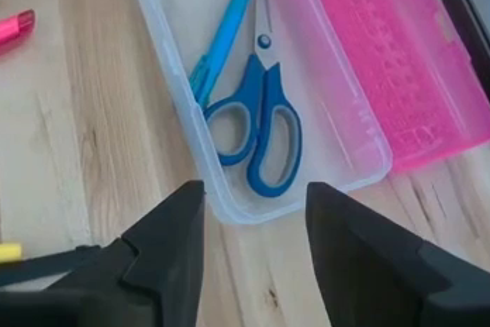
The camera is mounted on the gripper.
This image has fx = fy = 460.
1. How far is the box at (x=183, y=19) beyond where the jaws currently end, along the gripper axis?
The box at (x=183, y=19): 23.8 cm.
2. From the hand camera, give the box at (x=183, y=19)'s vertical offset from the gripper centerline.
Should be 0.8 cm up.
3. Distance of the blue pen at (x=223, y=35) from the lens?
The camera is 32.1 cm from the blue pen at (x=223, y=35).
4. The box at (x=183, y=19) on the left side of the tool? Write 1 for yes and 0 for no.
1
